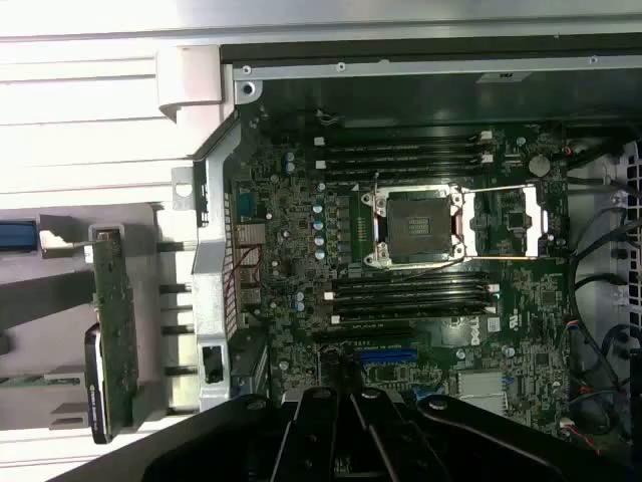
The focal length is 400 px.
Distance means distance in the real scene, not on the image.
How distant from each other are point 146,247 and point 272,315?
13.4 cm

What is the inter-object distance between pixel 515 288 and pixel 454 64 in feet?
0.77

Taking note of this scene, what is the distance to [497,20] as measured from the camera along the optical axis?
37.2cm

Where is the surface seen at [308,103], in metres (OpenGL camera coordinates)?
(-0.008, 0.096, -0.266)

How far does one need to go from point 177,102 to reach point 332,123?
0.514 ft

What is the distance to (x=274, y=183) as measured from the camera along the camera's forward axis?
355 millimetres

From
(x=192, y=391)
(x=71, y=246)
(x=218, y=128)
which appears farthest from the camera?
(x=192, y=391)

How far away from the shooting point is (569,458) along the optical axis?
0.255 ft

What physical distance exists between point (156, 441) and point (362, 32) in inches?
15.01

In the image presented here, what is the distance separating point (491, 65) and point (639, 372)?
0.29 metres

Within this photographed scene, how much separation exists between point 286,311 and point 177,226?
0.13m

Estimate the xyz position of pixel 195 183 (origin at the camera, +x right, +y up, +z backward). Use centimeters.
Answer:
(-7.0, 3.5, -22.2)

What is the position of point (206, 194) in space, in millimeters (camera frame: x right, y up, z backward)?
(-64, 29, -223)

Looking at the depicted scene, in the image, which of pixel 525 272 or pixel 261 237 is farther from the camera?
pixel 525 272

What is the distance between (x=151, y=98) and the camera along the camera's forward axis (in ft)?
1.21

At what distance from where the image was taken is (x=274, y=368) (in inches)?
14.34

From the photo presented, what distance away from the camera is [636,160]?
363mm

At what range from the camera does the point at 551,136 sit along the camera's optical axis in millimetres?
361

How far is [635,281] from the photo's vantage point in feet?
1.21

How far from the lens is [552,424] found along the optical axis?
1.224ft

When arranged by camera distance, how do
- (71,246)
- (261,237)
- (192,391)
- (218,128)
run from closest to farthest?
(218,128)
(261,237)
(71,246)
(192,391)

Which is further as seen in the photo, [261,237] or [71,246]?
[71,246]
